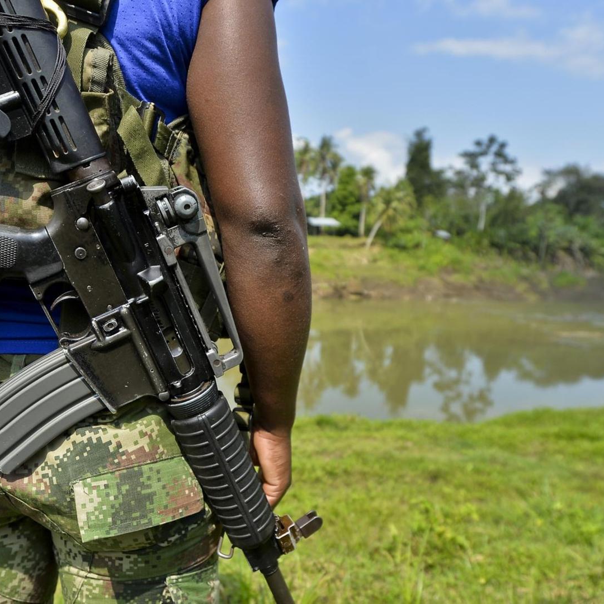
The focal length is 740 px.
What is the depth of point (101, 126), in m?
0.65
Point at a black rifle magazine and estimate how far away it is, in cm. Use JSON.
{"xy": [28, 411], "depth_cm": 63.5}
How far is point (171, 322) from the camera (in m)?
0.68
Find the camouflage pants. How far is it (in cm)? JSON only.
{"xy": [34, 510], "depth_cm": 63.8}
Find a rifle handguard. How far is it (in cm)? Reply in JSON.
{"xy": [226, 474], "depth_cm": 68.5}
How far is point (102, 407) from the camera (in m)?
0.66
